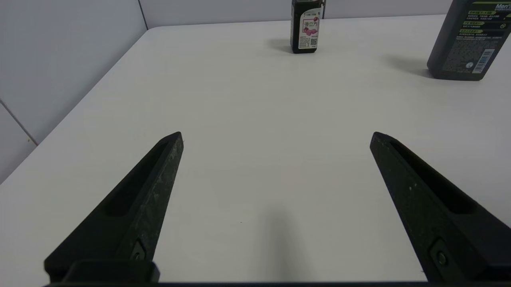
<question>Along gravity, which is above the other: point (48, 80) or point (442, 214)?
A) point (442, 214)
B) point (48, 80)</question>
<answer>A</answer>
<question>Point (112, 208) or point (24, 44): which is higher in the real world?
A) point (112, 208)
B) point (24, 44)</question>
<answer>A</answer>
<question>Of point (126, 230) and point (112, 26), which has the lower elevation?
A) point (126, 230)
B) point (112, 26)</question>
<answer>B</answer>
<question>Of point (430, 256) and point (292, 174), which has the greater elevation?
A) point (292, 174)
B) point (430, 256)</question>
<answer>B</answer>
